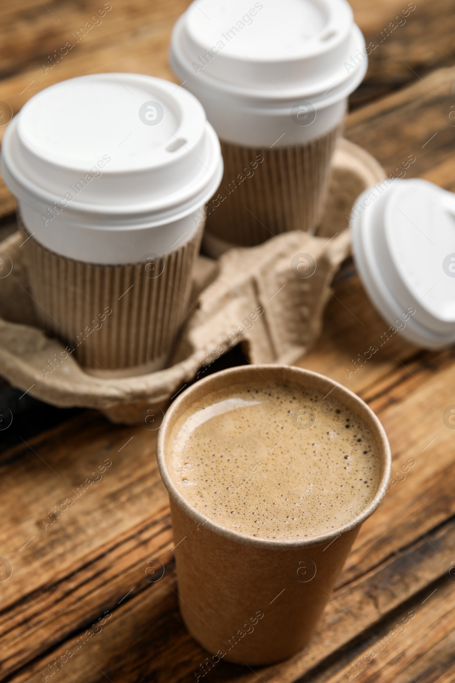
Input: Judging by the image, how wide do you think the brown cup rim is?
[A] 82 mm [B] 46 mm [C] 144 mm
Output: [A]
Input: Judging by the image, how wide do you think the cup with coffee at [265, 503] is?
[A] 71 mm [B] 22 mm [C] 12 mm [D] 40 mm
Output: [A]
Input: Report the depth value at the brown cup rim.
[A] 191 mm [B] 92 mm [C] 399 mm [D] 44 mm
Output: [C]
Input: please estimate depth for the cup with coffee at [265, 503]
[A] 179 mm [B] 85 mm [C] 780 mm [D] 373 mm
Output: [D]
